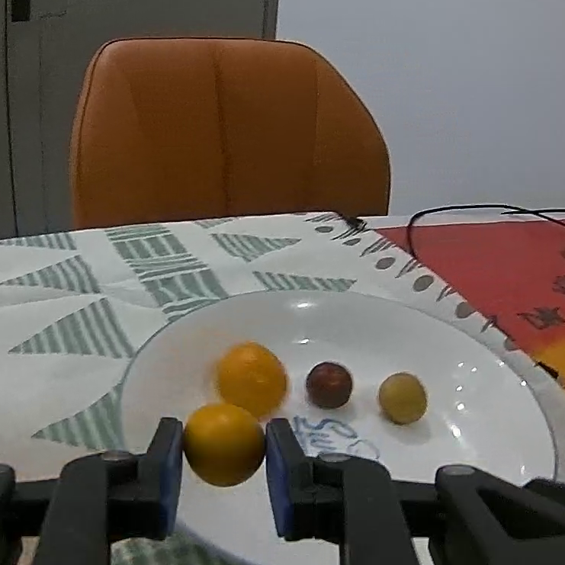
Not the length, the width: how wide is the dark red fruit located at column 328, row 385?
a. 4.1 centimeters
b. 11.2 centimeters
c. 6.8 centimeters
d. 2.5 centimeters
d. 2.5 centimeters

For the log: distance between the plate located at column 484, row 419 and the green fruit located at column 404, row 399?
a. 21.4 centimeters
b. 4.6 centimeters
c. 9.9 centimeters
b. 4.6 centimeters

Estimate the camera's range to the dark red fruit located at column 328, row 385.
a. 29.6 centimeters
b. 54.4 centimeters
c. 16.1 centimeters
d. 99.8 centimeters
a. 29.6 centimeters

